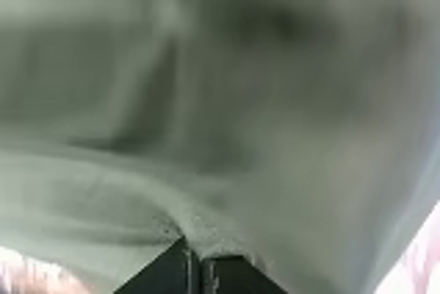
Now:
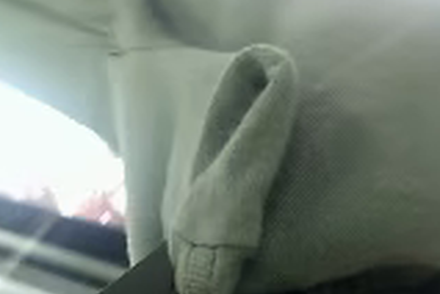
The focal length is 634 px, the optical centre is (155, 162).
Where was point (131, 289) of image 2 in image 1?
on the gripper
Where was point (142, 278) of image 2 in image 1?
on the gripper
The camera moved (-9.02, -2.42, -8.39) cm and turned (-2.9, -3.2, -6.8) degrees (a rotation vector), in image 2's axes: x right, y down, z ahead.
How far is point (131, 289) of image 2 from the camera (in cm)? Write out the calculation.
In image 1: it moves with the camera, so can't triangulate
Depth by eye ≈ 12.9 cm
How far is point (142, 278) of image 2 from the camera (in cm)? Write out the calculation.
In image 1: it moves with the camera, so can't triangulate
Depth by eye ≈ 13.6 cm
